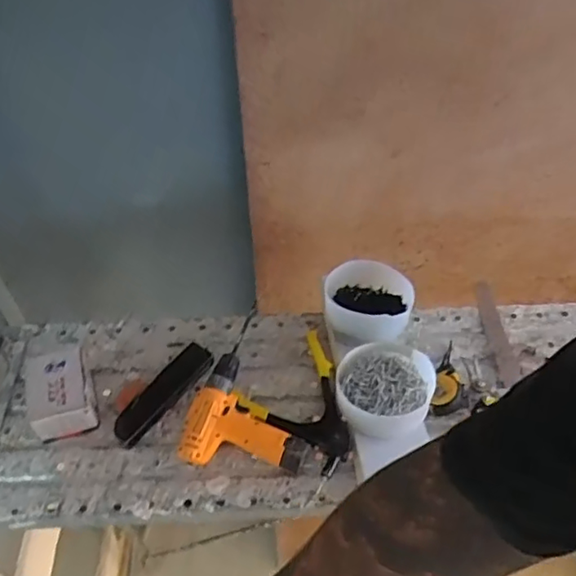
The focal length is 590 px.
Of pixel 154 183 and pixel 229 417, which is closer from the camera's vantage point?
pixel 229 417

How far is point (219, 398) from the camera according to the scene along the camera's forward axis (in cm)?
96.4

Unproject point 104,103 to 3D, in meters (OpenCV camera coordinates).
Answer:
(-0.403, -0.407, 1.295)

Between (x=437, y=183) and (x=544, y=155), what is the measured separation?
0.720 feet

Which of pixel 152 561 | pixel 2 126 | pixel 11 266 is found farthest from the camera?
pixel 152 561

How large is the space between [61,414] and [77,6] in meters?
0.79

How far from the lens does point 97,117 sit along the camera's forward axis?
4.354ft

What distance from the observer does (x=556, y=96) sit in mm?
1039

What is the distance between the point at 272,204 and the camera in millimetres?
1252

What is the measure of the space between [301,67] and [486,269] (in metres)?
0.64

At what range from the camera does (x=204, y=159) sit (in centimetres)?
130.5

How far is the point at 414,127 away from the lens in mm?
1143

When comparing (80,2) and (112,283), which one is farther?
(112,283)

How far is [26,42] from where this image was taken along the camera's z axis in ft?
4.06

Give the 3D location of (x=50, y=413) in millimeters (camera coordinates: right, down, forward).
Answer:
(-379, 200, 938)

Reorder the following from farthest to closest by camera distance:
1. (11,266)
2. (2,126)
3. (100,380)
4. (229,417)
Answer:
1. (11,266)
2. (2,126)
3. (100,380)
4. (229,417)

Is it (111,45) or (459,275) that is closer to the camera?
(111,45)

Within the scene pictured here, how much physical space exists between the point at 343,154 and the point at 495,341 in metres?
0.47

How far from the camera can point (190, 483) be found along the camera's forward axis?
932 mm

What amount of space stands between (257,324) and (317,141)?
38.1 cm

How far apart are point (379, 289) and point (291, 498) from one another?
42.4cm

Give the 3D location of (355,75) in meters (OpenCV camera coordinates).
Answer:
(0.120, -0.379, 1.048)

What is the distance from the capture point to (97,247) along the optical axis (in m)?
1.51
